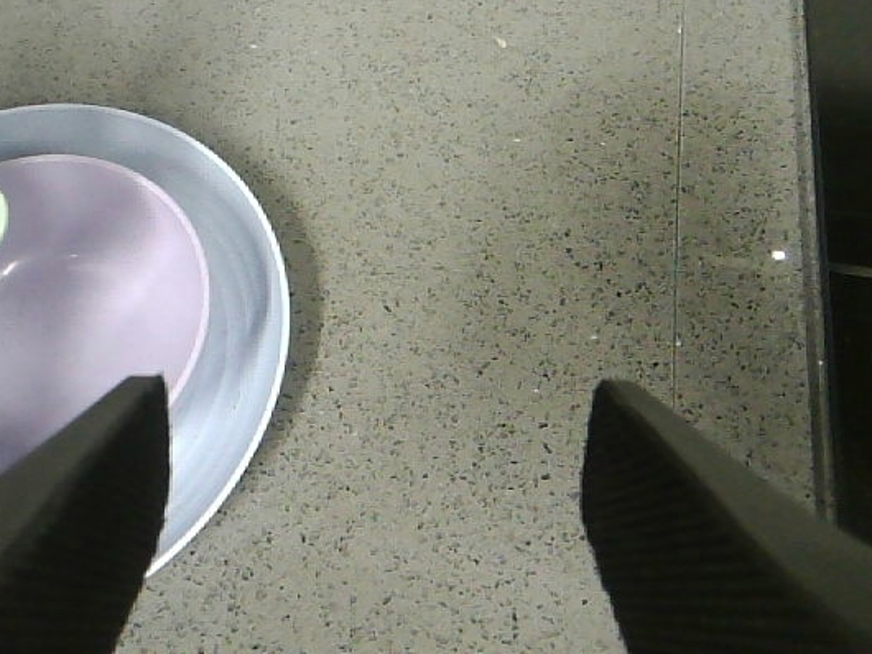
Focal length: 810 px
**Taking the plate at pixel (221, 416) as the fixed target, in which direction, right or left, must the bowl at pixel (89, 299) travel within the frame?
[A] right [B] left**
[A] right

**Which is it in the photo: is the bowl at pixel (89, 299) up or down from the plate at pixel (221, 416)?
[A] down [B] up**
[B] up

